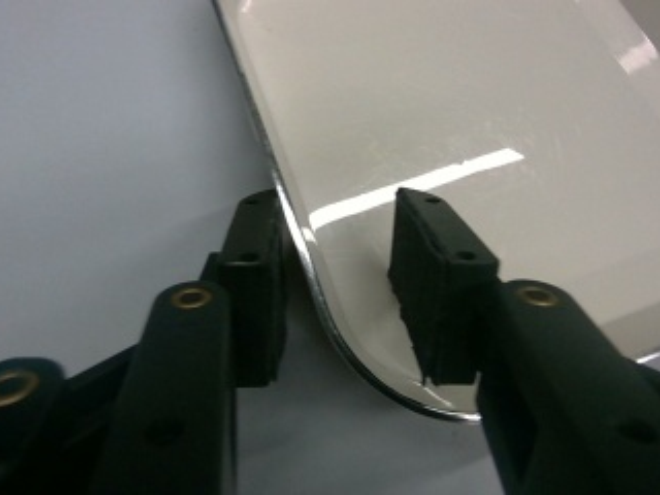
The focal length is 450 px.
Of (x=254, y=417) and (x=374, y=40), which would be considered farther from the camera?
(x=374, y=40)

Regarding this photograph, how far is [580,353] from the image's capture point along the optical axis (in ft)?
0.20

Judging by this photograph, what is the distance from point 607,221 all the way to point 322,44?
0.321 ft

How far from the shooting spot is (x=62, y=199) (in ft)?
0.37

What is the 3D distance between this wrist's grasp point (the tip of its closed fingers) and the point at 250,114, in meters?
0.04

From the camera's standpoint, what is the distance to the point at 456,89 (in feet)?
0.45

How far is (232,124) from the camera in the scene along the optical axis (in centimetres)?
12.5

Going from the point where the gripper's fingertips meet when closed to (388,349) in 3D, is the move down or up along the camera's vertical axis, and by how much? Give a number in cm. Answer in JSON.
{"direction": "down", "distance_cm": 2.7}

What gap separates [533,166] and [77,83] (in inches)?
5.25

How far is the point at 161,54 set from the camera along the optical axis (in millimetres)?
132

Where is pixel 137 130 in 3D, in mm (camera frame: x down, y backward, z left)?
(-32, -122, 53)

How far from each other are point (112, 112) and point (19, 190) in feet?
0.10

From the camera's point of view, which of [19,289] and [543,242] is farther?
[543,242]

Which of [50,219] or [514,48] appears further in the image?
[514,48]

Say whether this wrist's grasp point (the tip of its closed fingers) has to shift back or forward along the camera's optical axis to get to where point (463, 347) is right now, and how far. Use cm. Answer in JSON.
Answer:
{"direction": "back", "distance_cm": 2.8}

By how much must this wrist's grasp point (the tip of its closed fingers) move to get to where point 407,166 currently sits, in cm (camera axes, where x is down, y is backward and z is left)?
(-1.8, -1.7, -2.1)

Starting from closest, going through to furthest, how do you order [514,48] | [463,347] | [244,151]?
[463,347] → [244,151] → [514,48]

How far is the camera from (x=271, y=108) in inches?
4.96

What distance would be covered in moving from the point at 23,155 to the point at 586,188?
0.16 meters

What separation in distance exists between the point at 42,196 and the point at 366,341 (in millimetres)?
89

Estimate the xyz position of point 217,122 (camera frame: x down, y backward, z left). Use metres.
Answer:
(-0.035, -0.125, 0.032)

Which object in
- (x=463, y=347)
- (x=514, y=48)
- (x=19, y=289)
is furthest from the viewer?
(x=514, y=48)

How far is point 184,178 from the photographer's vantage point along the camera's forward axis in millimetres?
118

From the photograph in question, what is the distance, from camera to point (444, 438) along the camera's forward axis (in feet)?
0.33

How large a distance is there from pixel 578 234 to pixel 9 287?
0.479 ft

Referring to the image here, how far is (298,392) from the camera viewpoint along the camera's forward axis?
10.1 centimetres

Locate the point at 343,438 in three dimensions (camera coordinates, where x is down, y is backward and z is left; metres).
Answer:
(0.042, -0.098, -0.003)
